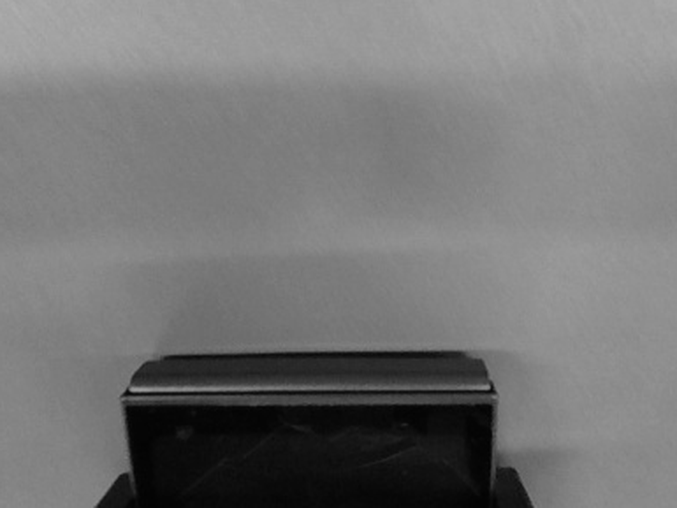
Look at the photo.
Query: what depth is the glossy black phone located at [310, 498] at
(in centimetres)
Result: 12.9 centimeters
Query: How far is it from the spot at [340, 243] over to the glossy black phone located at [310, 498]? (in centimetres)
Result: 4.9 centimeters
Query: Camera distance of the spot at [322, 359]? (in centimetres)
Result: 13.5 centimeters
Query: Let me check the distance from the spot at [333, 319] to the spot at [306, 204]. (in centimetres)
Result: 2.4 centimeters
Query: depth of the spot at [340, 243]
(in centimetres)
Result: 13.5 centimeters
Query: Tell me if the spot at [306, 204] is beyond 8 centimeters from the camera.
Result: yes
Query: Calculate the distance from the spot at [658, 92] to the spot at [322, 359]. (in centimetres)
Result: 8.2 centimeters
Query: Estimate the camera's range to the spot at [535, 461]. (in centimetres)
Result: 14.7 centimeters
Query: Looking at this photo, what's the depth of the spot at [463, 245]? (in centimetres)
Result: 13.4 centimeters
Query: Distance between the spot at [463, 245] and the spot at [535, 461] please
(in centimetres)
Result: 5.2 centimeters
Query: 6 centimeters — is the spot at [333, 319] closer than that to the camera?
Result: no
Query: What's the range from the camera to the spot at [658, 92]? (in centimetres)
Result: 12.5 centimeters
